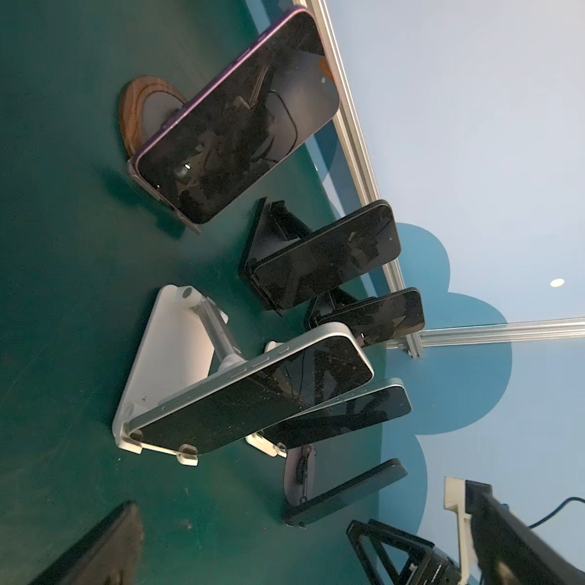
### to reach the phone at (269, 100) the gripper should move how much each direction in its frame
0.024m to the left, 0.106m up and 0.181m forward

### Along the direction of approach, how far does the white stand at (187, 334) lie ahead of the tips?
0.155m

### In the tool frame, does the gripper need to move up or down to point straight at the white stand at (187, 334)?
down

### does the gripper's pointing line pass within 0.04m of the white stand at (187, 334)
no

